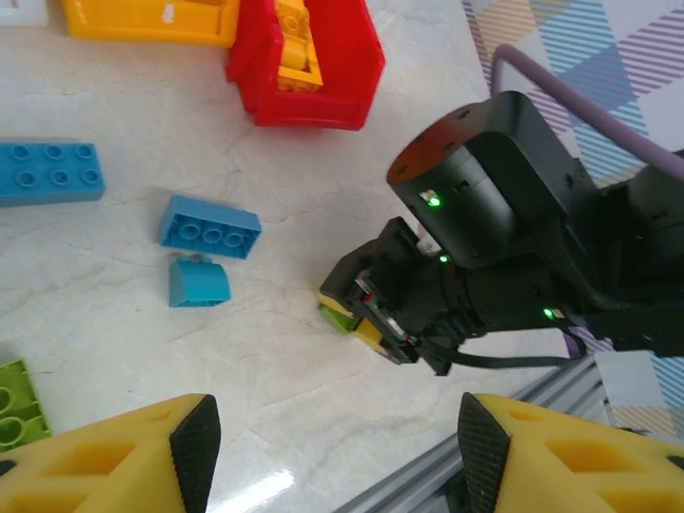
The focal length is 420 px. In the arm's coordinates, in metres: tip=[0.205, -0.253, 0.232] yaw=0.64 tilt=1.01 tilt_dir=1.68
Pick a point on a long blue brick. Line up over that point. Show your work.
Long blue brick: at (39, 173)
Spot straight below the gripper: (112, 416)
Offset right in the picture ≈ -0.067 m
Offset up in the picture ≈ 0.131 m
Picture right, in the arm's axes = (cos(yaw), sin(yaw)) = (cos(0.64), sin(0.64)) = (0.802, 0.597)
Picture up, in the arm's axes = (-sin(yaw), cos(yaw)) = (-0.597, 0.802)
Move = offset right × picture right + offset up × picture up = -0.067 × (0.802, 0.597) + 0.131 × (-0.597, 0.802) = (-0.132, 0.065) m
Goal = tip + move = (0.205, -0.253) + (-0.132, 0.065) = (0.073, -0.188) m
Length of the move = √((-0.132)² + 0.065²) = 0.147 m
Lined up before the move (within 0.02 m)? 0.147 ≥ 0.02, so no
